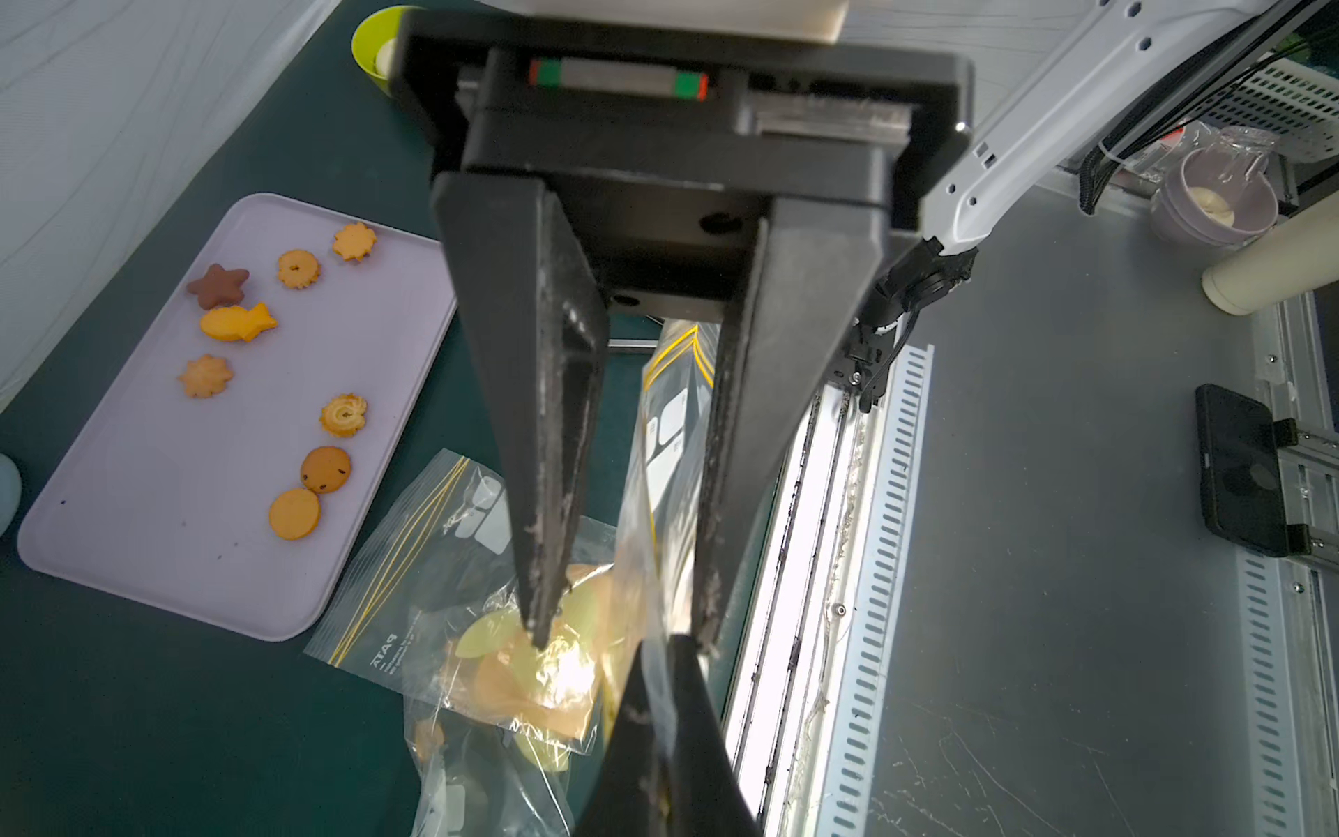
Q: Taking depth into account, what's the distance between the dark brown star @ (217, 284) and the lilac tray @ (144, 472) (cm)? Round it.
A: 18
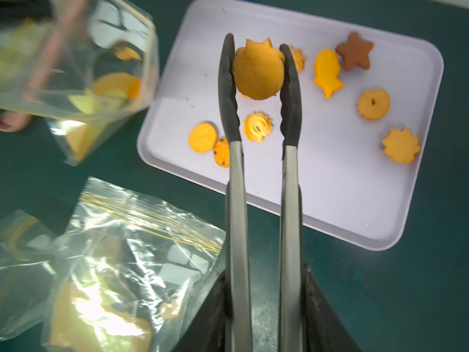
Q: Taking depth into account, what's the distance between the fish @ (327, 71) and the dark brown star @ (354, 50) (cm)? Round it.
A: 5
